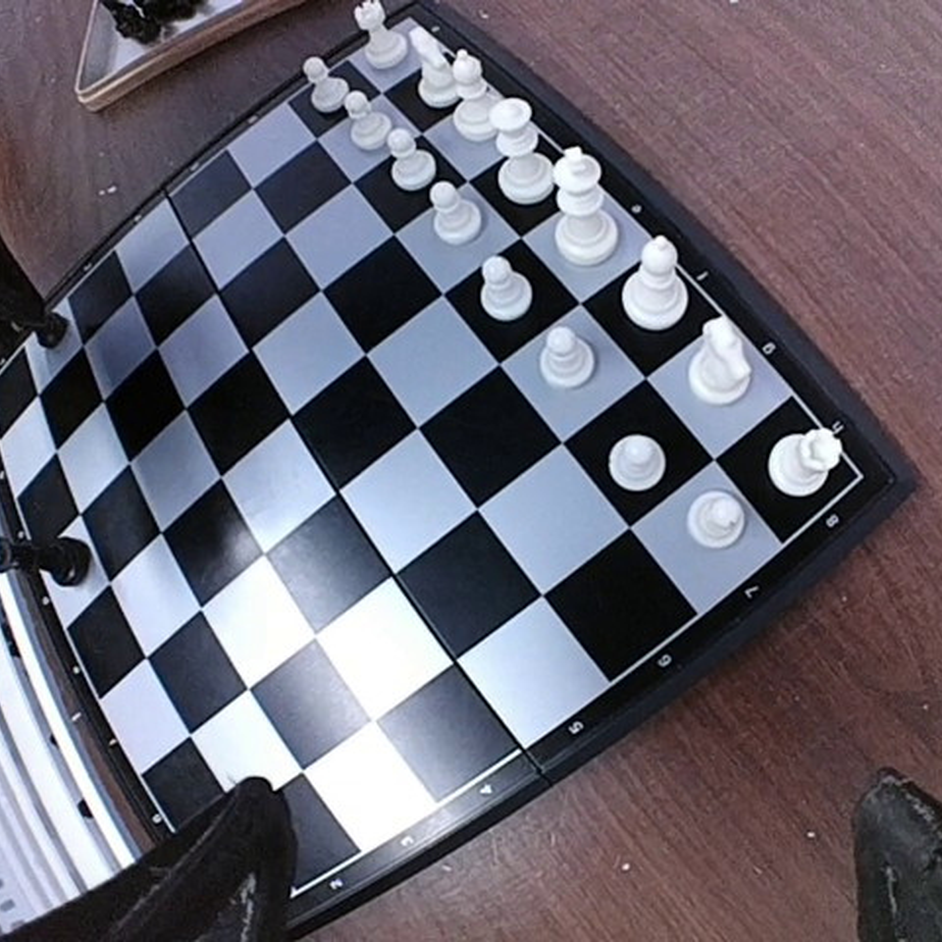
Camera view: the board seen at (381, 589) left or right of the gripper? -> That's left.
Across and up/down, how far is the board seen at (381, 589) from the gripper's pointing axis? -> Move 5.5 centimetres left and 2.4 centimetres down.
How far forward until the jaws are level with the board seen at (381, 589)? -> 9.9 centimetres forward.
